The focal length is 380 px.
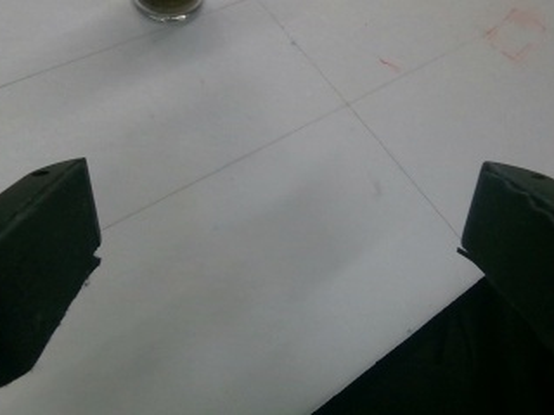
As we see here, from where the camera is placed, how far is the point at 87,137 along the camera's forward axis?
0.569ft

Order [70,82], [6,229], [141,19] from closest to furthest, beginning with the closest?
[6,229], [70,82], [141,19]

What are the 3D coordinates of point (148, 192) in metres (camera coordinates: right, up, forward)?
(-0.059, 0.007, 0.168)

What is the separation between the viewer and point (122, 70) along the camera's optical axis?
192mm

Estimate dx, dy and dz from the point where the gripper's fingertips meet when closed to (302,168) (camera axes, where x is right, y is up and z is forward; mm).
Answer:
(13, 14, 77)

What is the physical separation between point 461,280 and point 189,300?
0.401ft

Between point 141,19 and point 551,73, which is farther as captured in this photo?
point 551,73

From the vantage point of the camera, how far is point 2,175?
0.160 meters

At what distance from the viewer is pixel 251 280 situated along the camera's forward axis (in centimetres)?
16.0

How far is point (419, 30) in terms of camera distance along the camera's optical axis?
235 millimetres

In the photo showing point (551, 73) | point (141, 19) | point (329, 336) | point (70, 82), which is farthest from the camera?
point (551, 73)

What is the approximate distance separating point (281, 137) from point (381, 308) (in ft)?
0.307

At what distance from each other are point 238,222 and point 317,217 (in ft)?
0.122

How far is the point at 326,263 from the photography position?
16.8cm

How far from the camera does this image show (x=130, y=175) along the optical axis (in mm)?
170

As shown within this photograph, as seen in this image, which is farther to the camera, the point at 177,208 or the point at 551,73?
the point at 551,73

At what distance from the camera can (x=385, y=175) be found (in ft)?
0.625

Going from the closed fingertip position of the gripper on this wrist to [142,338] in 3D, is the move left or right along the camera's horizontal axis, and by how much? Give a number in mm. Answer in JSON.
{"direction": "left", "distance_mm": 52}

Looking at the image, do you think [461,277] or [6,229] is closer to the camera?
[6,229]

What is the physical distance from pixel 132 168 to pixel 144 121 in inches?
1.03

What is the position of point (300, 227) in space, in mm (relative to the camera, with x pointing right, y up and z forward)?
(10, -9, 173)

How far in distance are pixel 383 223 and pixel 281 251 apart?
0.051 meters

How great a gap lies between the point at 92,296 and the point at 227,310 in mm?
55

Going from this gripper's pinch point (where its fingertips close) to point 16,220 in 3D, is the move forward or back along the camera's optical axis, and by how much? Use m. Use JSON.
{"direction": "back", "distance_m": 0.047}

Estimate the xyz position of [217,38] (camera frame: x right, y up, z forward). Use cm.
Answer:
(-3.4, 9.5, 20.9)

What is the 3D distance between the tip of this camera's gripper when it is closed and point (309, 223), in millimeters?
69

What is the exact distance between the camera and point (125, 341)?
143mm
